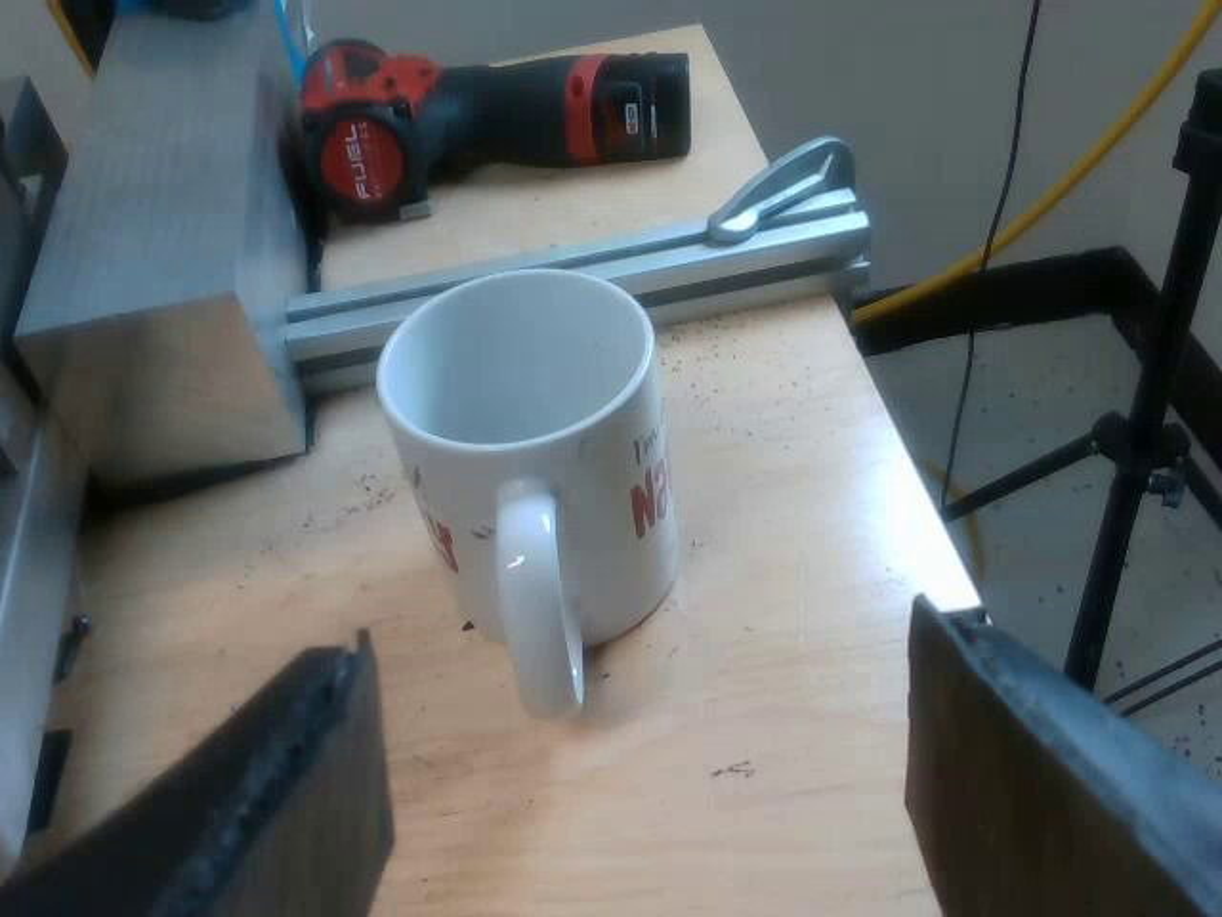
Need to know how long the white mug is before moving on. 121 millimeters
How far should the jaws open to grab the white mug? 76 millimeters
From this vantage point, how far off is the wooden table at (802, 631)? 372 millimeters
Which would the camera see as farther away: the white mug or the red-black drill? the red-black drill
